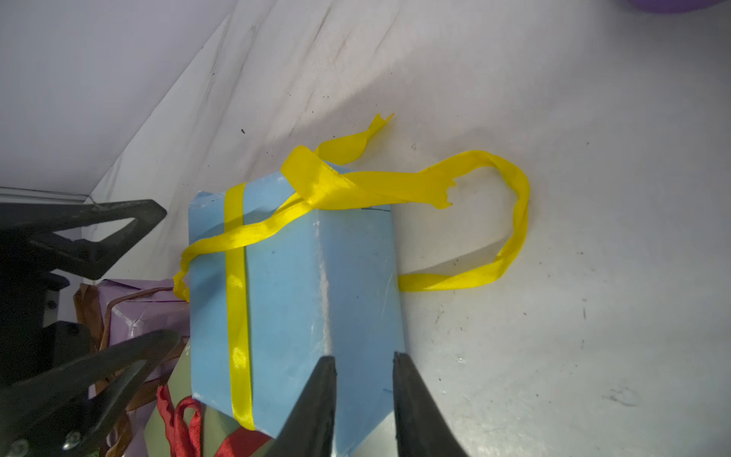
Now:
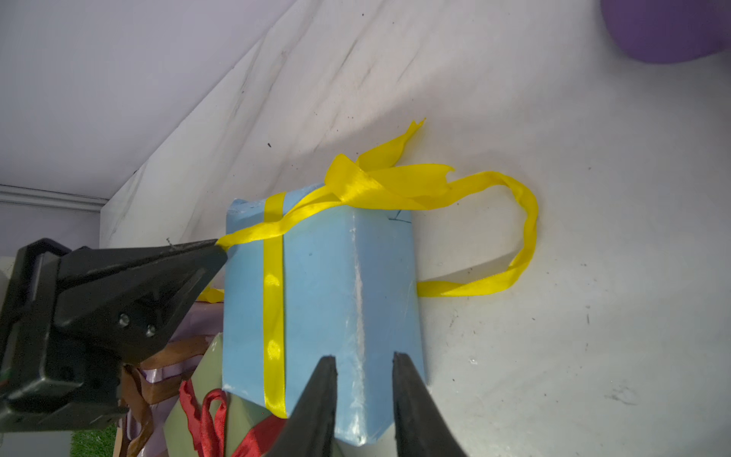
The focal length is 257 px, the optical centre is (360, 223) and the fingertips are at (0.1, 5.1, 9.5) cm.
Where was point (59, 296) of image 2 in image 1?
out of view
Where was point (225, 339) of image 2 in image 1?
[192, 345]
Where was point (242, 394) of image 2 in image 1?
[211, 404]
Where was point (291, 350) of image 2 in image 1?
[257, 358]
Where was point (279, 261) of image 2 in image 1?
[241, 260]
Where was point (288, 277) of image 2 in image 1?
[251, 278]
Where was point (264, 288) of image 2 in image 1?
[228, 290]
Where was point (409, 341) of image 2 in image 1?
[389, 340]
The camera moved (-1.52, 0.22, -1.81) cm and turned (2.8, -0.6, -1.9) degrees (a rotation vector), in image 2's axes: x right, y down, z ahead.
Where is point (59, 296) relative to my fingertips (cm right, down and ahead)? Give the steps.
In image 1: out of view, so can't triangulate
Estimated depth: about 13.4 cm
Right of the camera: about -15.8 cm
Down from the camera: about 3.6 cm
Offset = (right, down, depth) - fingertips = (-15.8, 3.6, 13.4) - (0.1, 5.1, 9.5) = (-15.9, -1.5, 3.9) cm
Is that point where the fingertips would close? no
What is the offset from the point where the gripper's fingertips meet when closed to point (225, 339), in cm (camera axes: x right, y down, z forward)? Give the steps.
In image 1: (192, 345)
Lens distortion: small
With the camera's turn undone = (192, 345) rotated by (-2.8, 0.6, 1.9) degrees = (188, 354)
Parallax in x = 188 - 225 = -37 px
Pixels from centre = 188 - 360 = -172 px
Depth = (focal length * move right - pixels from centre * move ahead) / parallax = (257 * (-1.52) - (-172) * (-1.81)) / (-37) = (-390.64 - 311.32) / (-37) = -701.96 / (-37) = 19.0 cm
Right of the camera: about -10.1 cm
Down from the camera: about 8.0 cm
Offset = (right, down, depth) - fingertips = (-10.1, 8.0, 19.0) - (0.1, 5.1, 9.5) = (-10.2, 2.9, 9.5) cm
Is that point where the fingertips would close? no
